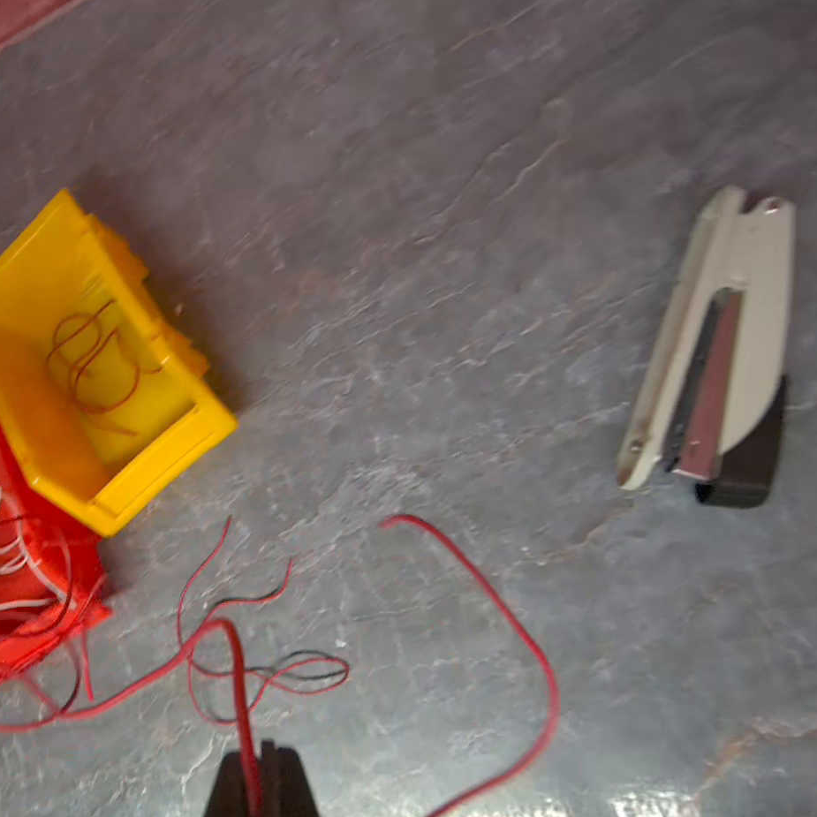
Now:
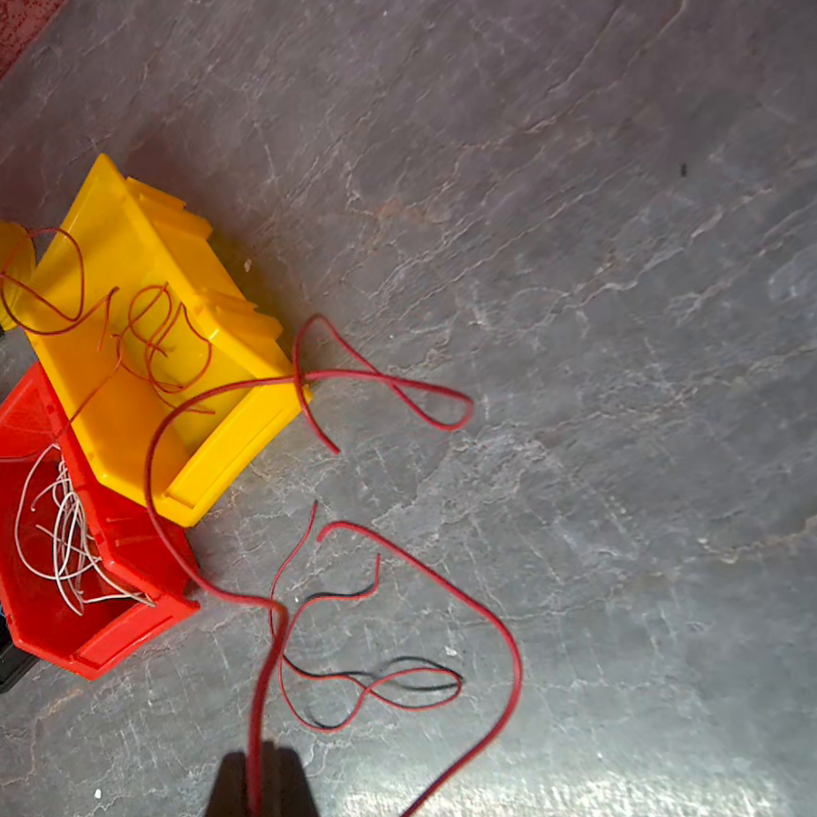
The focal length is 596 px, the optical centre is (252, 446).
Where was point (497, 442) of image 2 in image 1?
[384, 472]
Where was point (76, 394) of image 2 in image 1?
[10, 402]
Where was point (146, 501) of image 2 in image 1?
[74, 507]
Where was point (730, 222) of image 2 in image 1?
[545, 328]
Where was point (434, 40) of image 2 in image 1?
[349, 161]
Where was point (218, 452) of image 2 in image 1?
[146, 468]
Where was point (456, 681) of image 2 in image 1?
[343, 668]
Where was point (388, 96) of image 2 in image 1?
[311, 194]
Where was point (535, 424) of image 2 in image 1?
[413, 459]
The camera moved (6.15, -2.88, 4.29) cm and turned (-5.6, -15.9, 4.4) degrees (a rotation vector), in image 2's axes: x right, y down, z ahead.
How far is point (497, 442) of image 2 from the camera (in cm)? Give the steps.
In image 1: (384, 472)
Lens distortion: small
Corrected for the turn = (384, 472) rotated by (5.6, 15.9, -4.4) degrees = (574, 395)
Shift in x = 574 - 497 = 77 px
Pixels from centre = 574 - 252 = 322 px
Depth = (focal length · move right - pixels from centre · move ahead) / shift = (596 · 6.15 - 322 · 4.29) / 77 = (3665.4 - 1381.38) / 77 = 2284.02 / 77 = 29.7 cm
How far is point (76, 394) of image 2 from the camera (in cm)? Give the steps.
In image 1: (10, 402)
Lens distortion: small
Corrected for the turn = (10, 402) rotated by (5.6, 15.9, -4.4) degrees = (181, 359)
Shift in x = 181 - 76 = 105 px
Pixels from centre = 181 - 252 = -71 px
Depth = (focal length · move right - pixels from centre · move ahead) / shift = (596 · 6.15 - (-71) · 4.29) / 105 = (3665.4 - (-304.59)) / 105 = 3969.99 / 105 = 37.8 cm
